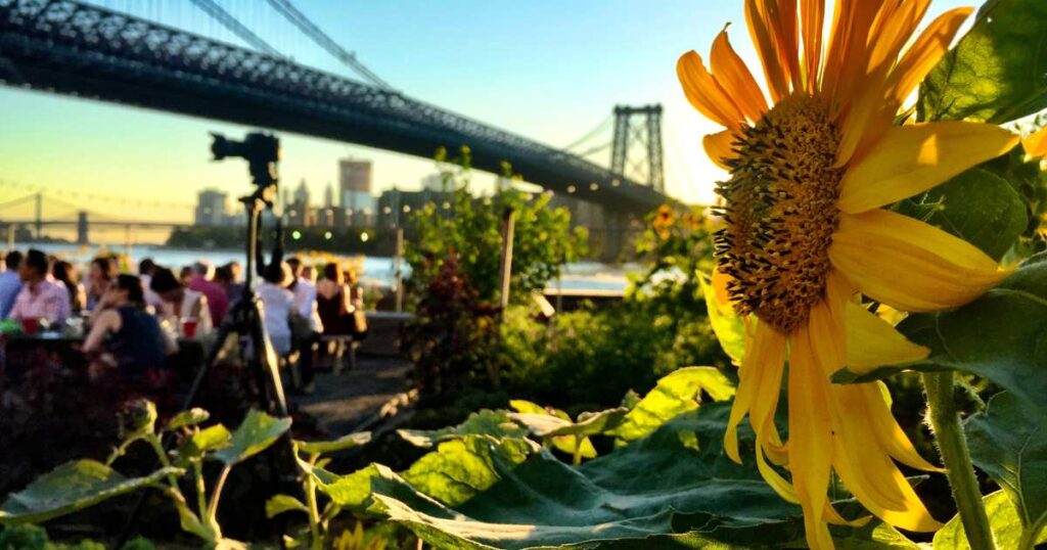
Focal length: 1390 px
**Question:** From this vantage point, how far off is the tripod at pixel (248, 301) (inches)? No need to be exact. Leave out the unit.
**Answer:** 153

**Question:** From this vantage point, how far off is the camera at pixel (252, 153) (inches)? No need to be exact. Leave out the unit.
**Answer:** 152

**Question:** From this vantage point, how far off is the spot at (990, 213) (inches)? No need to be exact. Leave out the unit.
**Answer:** 70

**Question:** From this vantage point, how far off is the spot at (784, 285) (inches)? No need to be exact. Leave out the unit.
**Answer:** 74

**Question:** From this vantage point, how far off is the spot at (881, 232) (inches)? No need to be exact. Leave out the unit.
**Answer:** 70

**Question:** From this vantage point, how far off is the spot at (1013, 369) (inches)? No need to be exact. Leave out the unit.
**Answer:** 68

